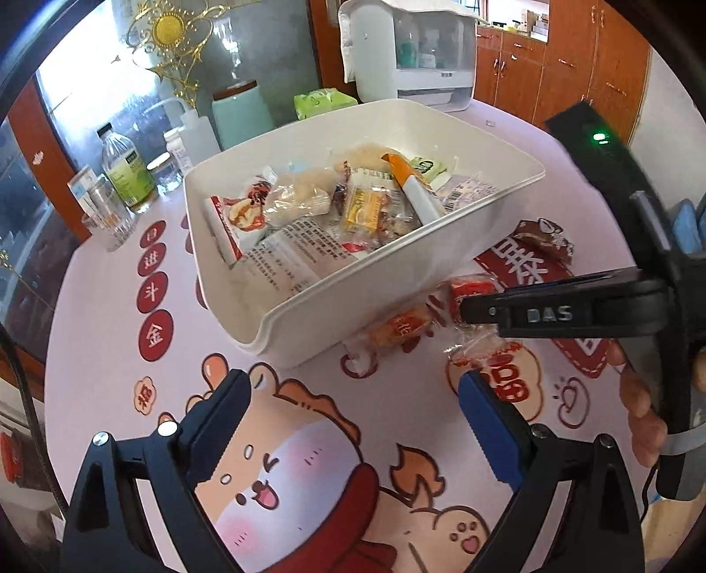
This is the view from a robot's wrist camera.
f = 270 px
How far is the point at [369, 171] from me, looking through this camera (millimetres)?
The depth is 270 mm.
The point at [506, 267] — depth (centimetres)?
Maybe 23.8 cm.
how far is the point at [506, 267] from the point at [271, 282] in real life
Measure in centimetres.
About 21.9 cm, straight-line.
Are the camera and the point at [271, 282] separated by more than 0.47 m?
Nope.
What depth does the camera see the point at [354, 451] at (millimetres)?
Approximately 166 mm.
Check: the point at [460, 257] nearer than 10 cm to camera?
Nope.
